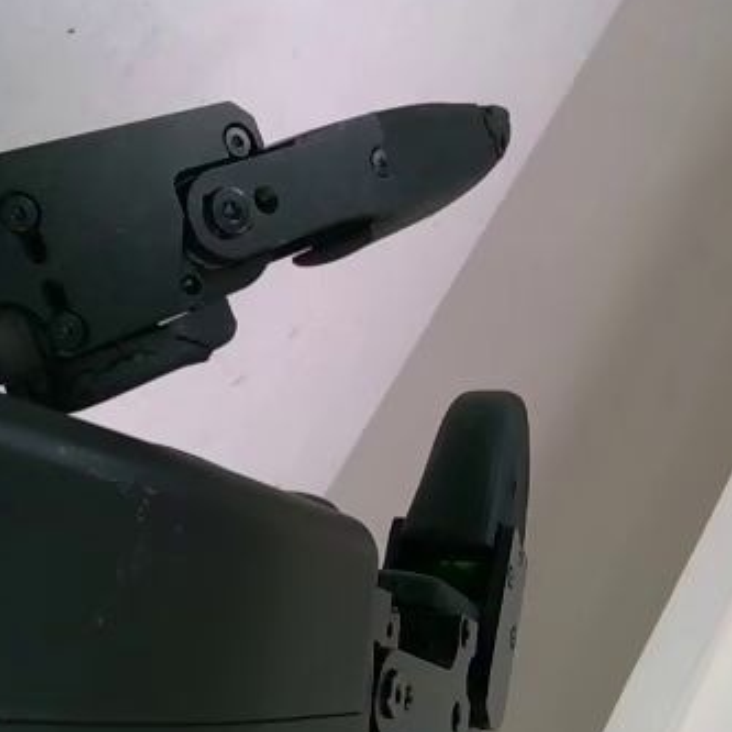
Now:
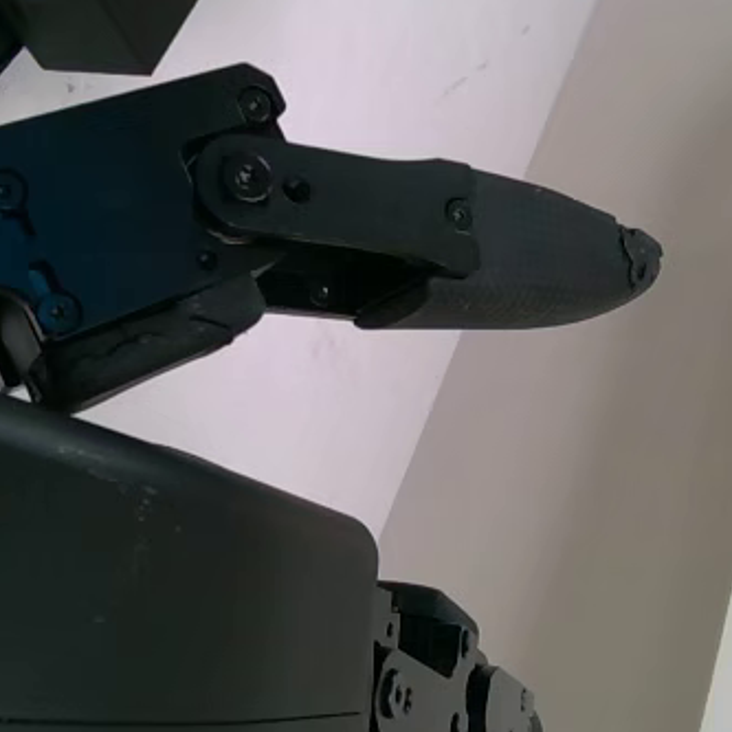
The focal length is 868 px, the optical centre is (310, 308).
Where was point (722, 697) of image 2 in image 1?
[701, 561]
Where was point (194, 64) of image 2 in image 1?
out of view
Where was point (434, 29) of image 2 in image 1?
out of view
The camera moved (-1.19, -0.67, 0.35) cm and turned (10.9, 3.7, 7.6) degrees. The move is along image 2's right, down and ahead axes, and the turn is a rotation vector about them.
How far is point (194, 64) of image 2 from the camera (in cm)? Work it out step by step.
In image 1: out of view, so can't triangulate
Depth ≈ 37.3 cm
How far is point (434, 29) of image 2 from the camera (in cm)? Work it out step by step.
In image 1: out of view, so can't triangulate
Depth ≈ 57.5 cm
